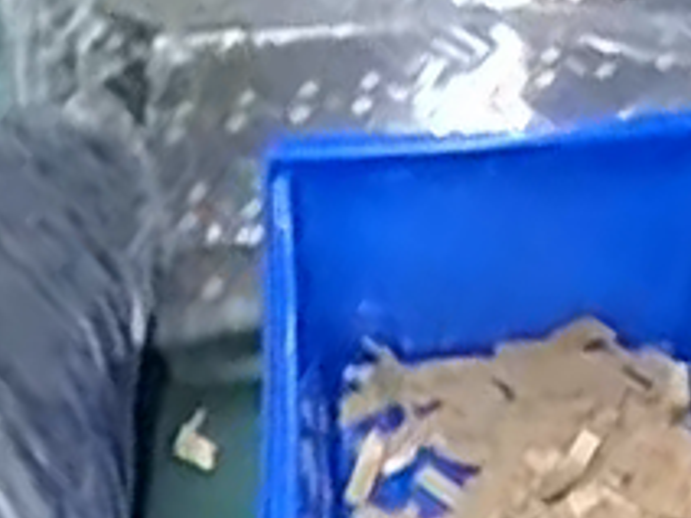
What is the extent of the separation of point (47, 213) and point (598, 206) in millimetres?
122

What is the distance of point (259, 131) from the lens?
49.6 cm

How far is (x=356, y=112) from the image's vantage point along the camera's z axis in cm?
50.2

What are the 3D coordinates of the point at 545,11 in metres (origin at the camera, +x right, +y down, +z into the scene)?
(0.055, -0.068, 0.510)

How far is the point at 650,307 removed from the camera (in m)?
0.440

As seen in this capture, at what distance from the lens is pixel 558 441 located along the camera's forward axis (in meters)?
0.430

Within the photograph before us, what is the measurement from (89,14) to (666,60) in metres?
0.162

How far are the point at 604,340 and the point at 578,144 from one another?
0.199 ft

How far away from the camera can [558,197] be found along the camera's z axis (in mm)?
422

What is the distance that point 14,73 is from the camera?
0.537 metres

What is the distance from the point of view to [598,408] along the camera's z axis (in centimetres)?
43.8

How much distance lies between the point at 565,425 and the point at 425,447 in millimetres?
33

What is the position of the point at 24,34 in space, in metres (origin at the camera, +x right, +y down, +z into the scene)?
(-0.092, -0.065, 0.545)

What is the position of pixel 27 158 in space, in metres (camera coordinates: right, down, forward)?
(-0.070, -0.022, 0.419)

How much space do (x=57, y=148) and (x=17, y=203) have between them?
0.035m

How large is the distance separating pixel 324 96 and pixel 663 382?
0.126 m

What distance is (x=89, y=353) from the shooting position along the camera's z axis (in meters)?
0.380

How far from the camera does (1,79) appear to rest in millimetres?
538
